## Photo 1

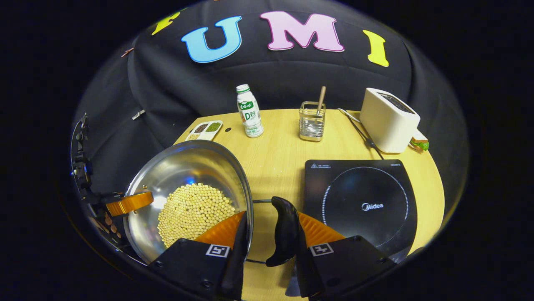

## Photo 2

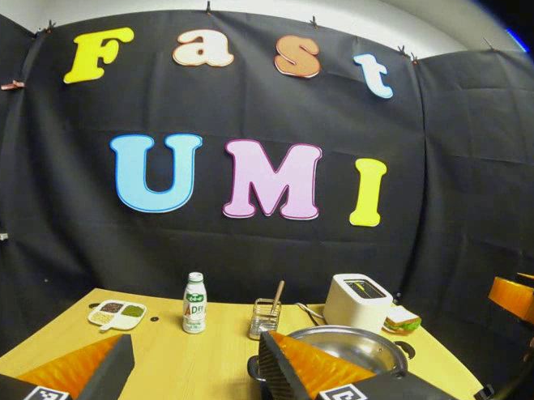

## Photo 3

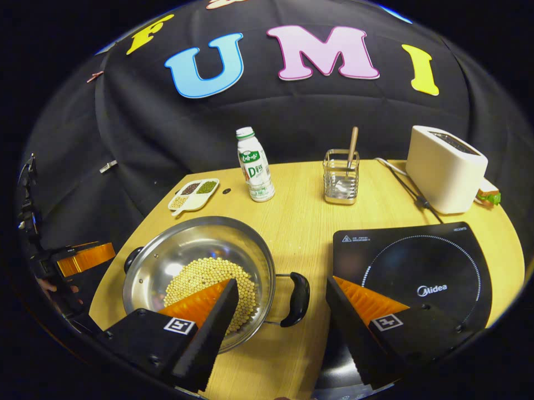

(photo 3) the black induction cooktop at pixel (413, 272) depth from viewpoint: 17.6 centimeters
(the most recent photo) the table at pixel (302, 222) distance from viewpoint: 39.0 centimeters
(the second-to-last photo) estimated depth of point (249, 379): 43.7 centimeters
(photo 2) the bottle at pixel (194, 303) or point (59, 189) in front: the bottle at pixel (194, 303)
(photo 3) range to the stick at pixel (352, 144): 38.3 centimeters
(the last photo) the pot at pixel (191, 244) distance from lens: 34.4 centimeters
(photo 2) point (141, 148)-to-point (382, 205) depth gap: 21.8 centimeters
